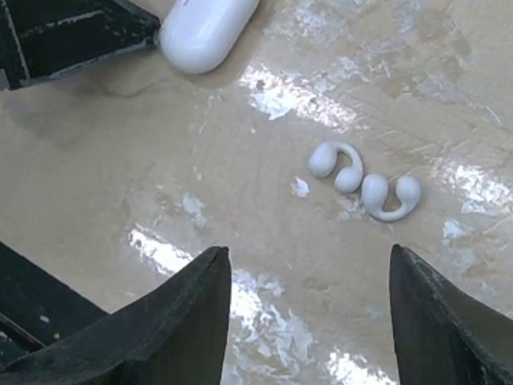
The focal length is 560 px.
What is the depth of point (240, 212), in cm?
29.1
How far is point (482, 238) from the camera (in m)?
0.263
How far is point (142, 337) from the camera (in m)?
0.086
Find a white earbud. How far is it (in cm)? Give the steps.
Pixel: (322, 162)
Edge pixels: (316, 150), (362, 179)
Apparent size = √((362 - 316)² + (179 - 150)²) = 54 px
Actual size ≈ 2.6 cm
Distance from the camera = focal length · actual size / apparent size = 560 · 2.6 / 54 = 27.0 cm
